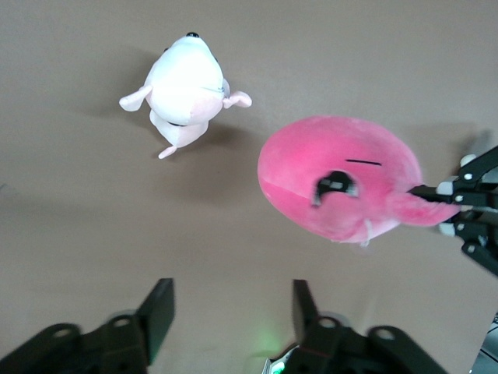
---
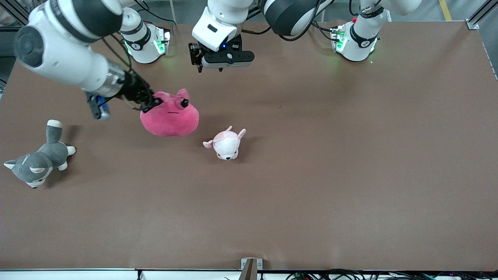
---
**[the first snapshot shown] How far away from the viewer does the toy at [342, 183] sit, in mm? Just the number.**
329

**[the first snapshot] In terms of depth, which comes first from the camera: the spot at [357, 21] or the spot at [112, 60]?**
spot at [112, 60]

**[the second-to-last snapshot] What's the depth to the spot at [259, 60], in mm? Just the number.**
545

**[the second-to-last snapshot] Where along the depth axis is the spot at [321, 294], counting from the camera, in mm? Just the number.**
718

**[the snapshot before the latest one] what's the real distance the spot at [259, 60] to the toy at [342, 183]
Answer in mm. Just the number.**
326

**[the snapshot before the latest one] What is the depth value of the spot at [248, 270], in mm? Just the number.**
640

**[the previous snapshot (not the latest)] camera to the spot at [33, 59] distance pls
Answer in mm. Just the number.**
441

